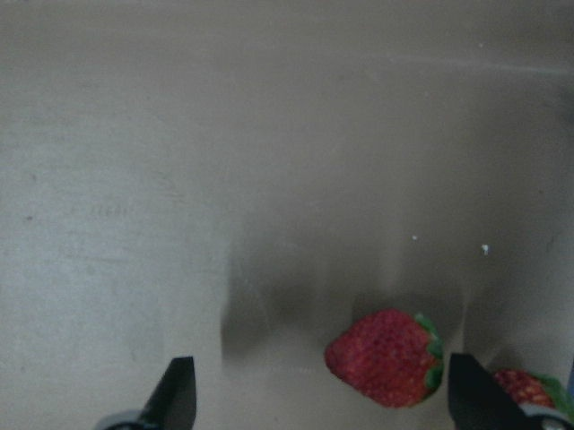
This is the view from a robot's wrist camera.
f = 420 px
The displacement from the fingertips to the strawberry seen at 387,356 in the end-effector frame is 2 cm right, 1 cm up and 2 cm back.
